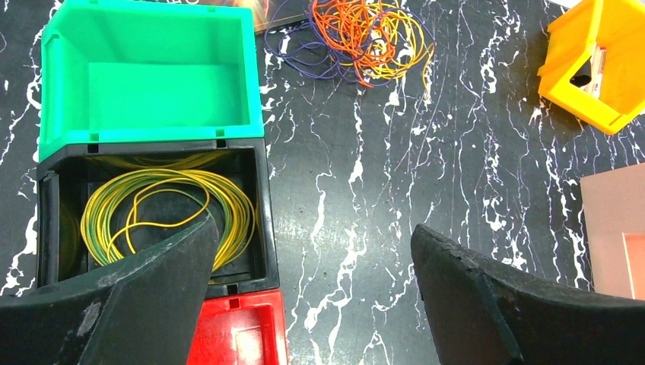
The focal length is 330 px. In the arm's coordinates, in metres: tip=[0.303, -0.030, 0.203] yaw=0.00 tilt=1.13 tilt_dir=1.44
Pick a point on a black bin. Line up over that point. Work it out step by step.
Black bin: pixel (260, 220)
Where the gripper would land: (273, 241)
Error right in the picture ≈ -0.011 m
Error up in the picture ≈ 0.016 m
Picture right, in the arm's axes = (cos(yaw), sin(yaw)) = (cos(0.00), sin(0.00)) = (1.000, 0.000)
Picture up, in the arm's axes = (-sin(yaw), cos(yaw)) = (0.000, 1.000)
Move = error right × picture right + error up × picture up = -0.011 × (1.000, 0.000) + 0.016 × (0.000, 1.000) = (-0.011, 0.016) m
New position = tip + move = (0.303, -0.030) + (-0.011, 0.016) = (0.292, -0.014) m
Distance to move = √((-0.011)² + 0.016²) = 0.019 m
Lined up to begin with (within 0.02 m)? 0.019 < 0.02, so yes
